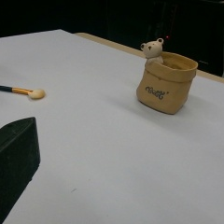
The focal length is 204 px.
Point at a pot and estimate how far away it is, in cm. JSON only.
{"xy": [164, 88], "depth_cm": 30.0}
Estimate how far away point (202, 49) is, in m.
1.954
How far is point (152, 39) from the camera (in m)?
1.919
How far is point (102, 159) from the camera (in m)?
0.238
